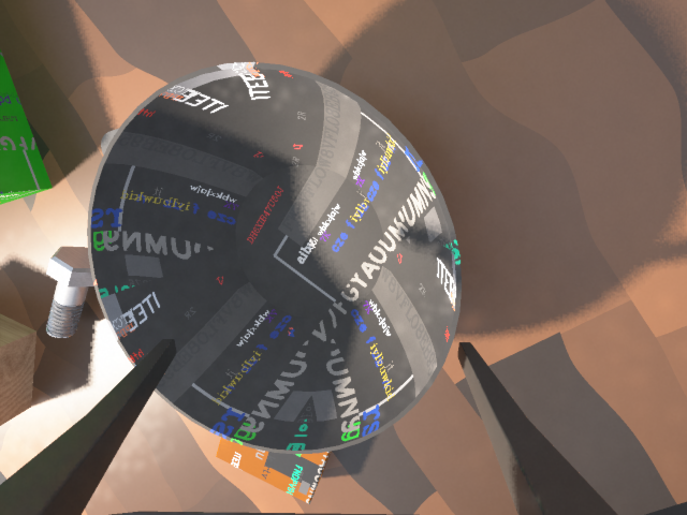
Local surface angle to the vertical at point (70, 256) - 0 deg
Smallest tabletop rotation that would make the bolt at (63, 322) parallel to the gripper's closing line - 64 deg
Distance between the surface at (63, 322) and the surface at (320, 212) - 16.9 cm
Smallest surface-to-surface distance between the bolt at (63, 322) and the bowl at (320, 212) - 6.2 cm
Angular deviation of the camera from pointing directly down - 21 deg
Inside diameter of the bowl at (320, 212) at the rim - 14.3 cm
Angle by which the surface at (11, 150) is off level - 90 deg
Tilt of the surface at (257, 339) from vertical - 39 deg
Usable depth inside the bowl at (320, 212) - 5.7 cm
